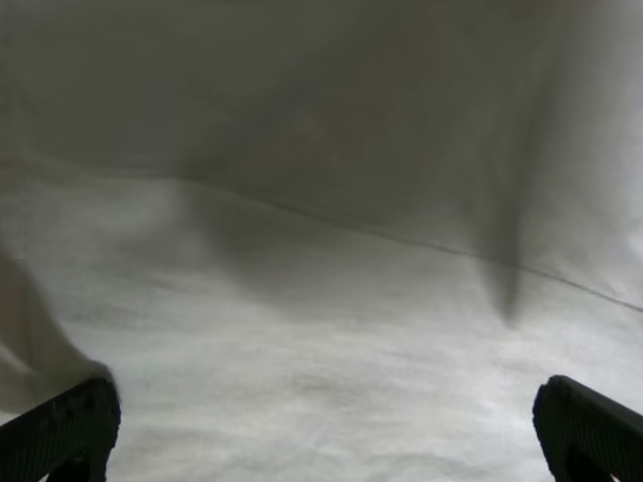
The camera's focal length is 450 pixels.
If you stretched a string from the surface at <461, 419> straight to the surface at <635, 197>, how long would it be? Answer in a sentence.
They're about 7.4 cm apart.
Is the surface at <452, 357> less than 8 cm out from the lens? (yes/no)
no
Next: the surface at <461, 419> or the surface at <87, 124>, which is closer to the camera? Answer in a sentence.
Pretty sure it's the surface at <87, 124>.
Depth reading at the surface at <635, 197>? Tell me briefly.
Depth: 10.8 cm.
Please report the distance between the lens and the surface at <492, 142>. Tell me briefly.
Depth: 9.3 cm.
depth from camera for the surface at <132, 371>
Tell me briefly.
Depth: 9.7 cm.
distance camera the surface at <474, 58>
Tell me briefly.
Roughly 8.5 cm from the viewpoint.
What's the distance between the surface at <452, 357> and the surface at <474, 58>? Tell me briefly.
Straight line: 7.2 cm.
